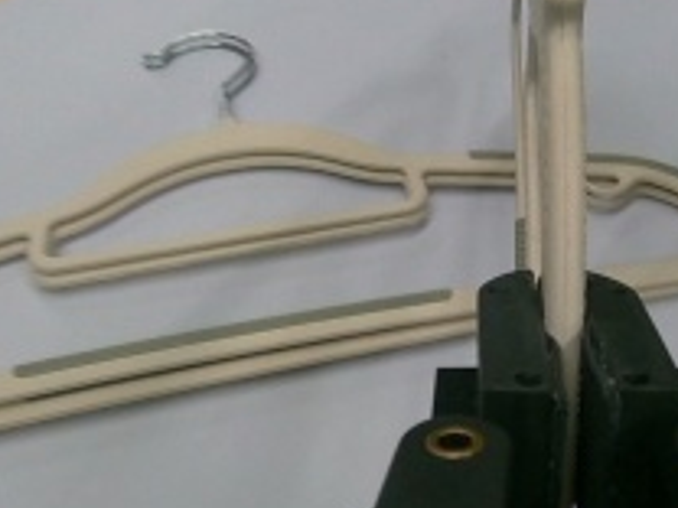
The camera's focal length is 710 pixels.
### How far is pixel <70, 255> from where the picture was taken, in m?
Somewhere near 0.306 m.

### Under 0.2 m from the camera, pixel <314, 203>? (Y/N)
N

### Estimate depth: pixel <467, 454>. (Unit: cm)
6.9 cm.

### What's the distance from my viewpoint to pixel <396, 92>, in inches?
Looks like 14.1 in.

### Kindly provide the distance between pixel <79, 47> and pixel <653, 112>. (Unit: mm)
About 294 mm, straight-line.

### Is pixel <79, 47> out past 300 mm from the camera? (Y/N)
Y

